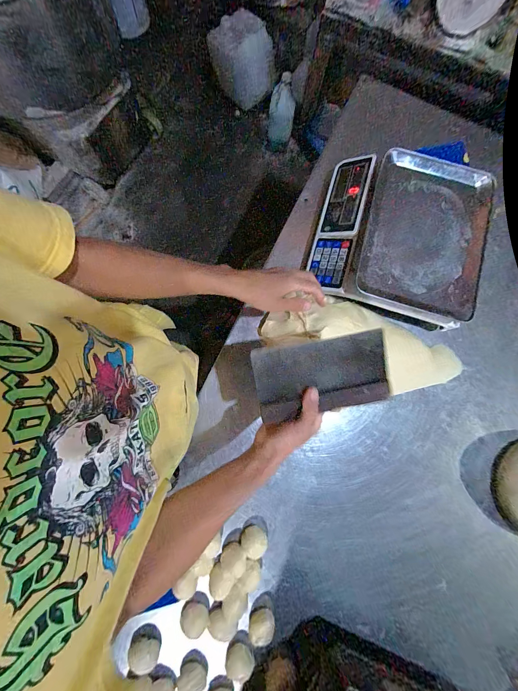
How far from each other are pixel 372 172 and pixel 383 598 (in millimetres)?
849

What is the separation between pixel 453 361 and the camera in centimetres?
65.0

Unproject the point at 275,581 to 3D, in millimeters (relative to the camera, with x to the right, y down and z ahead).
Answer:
(29, 441, 597)

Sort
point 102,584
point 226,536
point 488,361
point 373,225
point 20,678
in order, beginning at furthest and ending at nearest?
point 488,361, point 226,536, point 373,225, point 102,584, point 20,678

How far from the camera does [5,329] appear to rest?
0.537 feet

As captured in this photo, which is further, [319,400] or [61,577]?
[319,400]

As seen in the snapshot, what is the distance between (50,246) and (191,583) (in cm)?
64.2

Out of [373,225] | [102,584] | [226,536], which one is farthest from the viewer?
[226,536]

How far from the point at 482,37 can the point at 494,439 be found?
1060mm

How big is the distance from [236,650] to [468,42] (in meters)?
1.550

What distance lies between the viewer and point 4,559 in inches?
6.07

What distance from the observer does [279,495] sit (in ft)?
2.035

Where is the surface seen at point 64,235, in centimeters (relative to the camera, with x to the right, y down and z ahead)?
(-19.1, -11.0, 25.5)

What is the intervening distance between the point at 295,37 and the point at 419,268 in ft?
2.789

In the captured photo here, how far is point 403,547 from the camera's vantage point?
2.049 feet

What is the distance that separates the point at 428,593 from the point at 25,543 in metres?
0.741

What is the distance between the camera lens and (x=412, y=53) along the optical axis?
77.3 centimetres

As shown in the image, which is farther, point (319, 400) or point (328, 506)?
point (328, 506)

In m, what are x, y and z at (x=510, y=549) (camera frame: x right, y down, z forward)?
(0.499, 0.393, 0.636)

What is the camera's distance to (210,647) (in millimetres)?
574

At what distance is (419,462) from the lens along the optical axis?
63.8cm

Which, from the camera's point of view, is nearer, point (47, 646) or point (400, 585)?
point (47, 646)

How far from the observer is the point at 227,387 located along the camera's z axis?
0.621m
